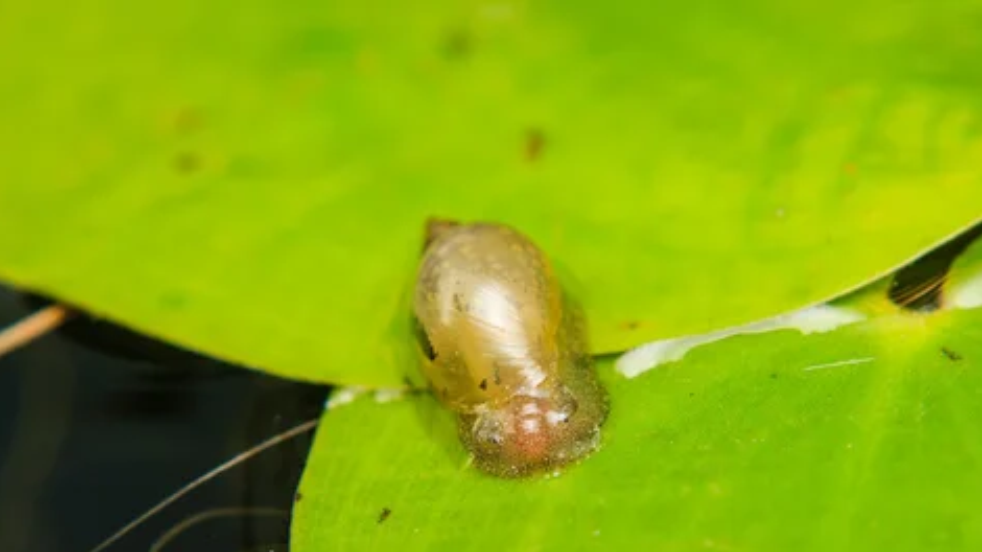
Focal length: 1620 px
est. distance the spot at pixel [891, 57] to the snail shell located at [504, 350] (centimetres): 3.0
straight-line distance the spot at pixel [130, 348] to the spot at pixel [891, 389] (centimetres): 4.9
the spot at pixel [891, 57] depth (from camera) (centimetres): 9.7
